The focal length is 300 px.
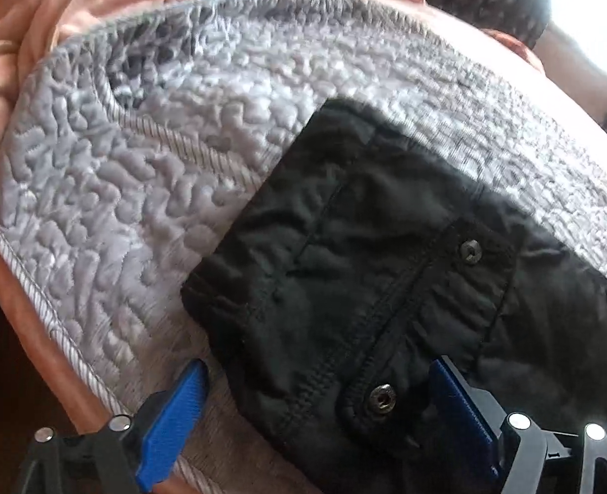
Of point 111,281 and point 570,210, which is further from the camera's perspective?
point 570,210

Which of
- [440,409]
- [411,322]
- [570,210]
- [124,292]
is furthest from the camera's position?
[570,210]

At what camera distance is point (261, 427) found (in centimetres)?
10.0

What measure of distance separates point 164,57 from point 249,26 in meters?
0.142

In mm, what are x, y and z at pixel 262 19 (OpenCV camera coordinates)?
(-60, -313, 326)

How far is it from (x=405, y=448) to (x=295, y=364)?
5.8cm

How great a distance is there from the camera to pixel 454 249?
0.445 ft

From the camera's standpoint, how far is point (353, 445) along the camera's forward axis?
0.100 meters

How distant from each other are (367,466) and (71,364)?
0.159 metres

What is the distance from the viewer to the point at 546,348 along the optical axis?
11.8 cm

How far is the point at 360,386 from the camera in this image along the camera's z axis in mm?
109

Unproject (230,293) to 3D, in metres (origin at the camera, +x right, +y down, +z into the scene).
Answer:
(-0.029, 0.018, 0.115)

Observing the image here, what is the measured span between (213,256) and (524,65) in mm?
1371

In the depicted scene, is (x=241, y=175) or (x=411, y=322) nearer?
(x=411, y=322)

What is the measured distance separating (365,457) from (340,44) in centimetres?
41.3

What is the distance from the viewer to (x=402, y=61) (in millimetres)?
335

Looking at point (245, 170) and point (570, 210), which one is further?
point (570, 210)

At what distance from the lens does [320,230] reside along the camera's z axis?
0.451 feet

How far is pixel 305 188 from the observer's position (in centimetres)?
14.6

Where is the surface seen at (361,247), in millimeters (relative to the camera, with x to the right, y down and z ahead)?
(26, 0, 137)

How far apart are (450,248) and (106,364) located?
18.6 centimetres

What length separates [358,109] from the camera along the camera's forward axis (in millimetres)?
169

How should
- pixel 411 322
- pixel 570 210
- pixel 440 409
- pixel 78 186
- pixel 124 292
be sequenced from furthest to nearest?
pixel 570 210, pixel 78 186, pixel 124 292, pixel 411 322, pixel 440 409
